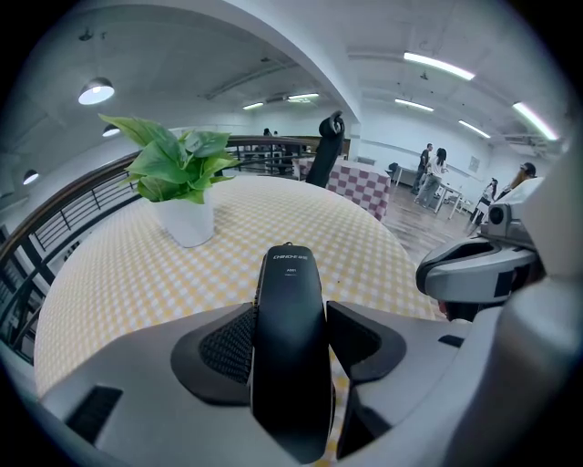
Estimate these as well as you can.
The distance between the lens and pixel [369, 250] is 0.23 m.
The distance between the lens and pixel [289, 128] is 5.07 m.
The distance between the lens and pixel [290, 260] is 0.12 m.
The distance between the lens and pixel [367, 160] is 4.61 m.
